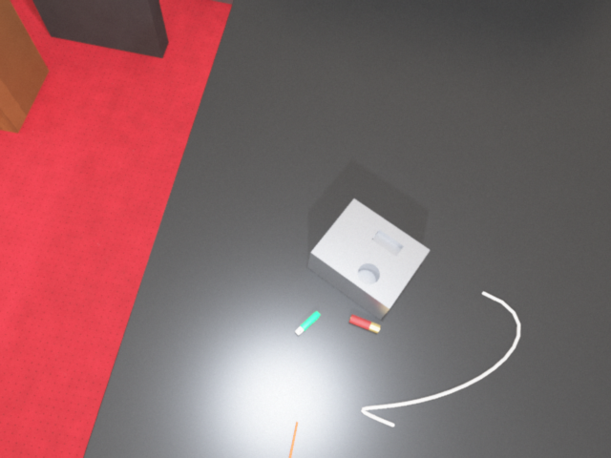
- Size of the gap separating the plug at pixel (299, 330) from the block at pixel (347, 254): 5.6 cm
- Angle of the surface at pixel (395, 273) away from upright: 90°
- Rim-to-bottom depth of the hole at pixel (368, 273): 3.3 cm
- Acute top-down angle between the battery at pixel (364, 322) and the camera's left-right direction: 21°
